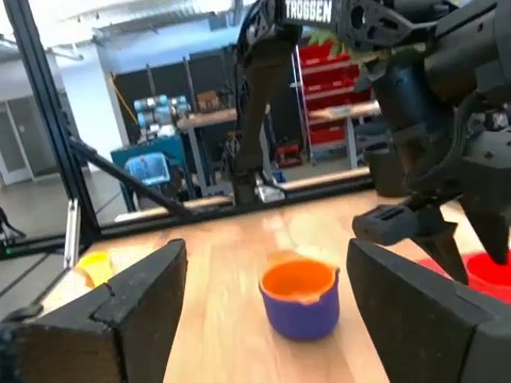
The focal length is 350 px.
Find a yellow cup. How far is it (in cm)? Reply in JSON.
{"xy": [95, 265], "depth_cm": 63.8}
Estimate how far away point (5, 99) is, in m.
4.65
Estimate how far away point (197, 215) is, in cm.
79.1
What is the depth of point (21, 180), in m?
4.88
